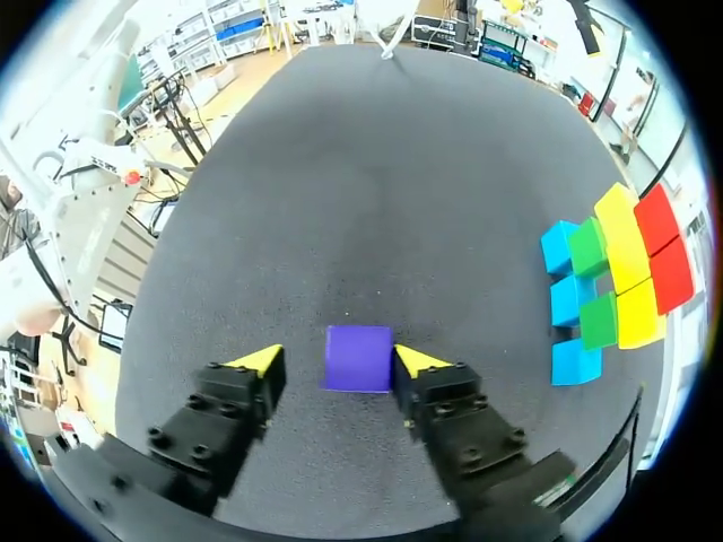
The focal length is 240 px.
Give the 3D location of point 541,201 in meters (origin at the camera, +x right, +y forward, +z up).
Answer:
(0.180, 0.160, 0.057)

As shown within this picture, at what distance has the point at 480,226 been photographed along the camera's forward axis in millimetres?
153

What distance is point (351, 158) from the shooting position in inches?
7.40

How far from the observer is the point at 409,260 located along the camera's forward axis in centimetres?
14.7

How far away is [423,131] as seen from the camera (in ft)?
0.66

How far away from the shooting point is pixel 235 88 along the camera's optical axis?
195.9 cm

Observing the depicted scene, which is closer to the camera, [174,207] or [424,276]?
[424,276]

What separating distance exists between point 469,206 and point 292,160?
152 millimetres

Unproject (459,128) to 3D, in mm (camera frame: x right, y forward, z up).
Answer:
(119, 204, 143)

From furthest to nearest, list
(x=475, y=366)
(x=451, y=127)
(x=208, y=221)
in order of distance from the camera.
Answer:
1. (x=451, y=127)
2. (x=208, y=221)
3. (x=475, y=366)

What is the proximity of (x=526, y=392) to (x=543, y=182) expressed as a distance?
19.7 centimetres

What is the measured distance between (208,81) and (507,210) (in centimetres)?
305.5

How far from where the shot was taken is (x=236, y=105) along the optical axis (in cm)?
173.1

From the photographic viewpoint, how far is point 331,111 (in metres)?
0.23

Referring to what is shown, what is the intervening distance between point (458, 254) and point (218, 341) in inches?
6.55

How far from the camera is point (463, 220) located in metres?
0.16

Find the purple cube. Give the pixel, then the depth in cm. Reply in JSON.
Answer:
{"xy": [358, 359], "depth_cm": 9.7}

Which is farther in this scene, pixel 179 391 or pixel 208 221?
pixel 208 221
